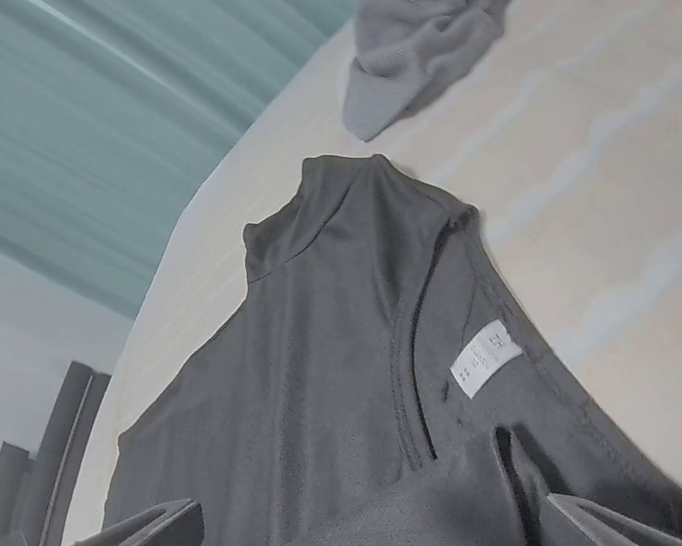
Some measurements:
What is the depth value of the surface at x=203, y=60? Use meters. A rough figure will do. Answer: About 1.43 m
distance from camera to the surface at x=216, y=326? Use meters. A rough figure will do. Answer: About 0.43 m
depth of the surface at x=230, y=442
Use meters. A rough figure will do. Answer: About 0.26 m
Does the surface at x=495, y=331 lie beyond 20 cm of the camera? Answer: No
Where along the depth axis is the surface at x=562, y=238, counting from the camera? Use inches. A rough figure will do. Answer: About 6 in
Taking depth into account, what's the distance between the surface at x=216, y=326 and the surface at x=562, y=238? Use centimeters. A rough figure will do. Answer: About 38 cm
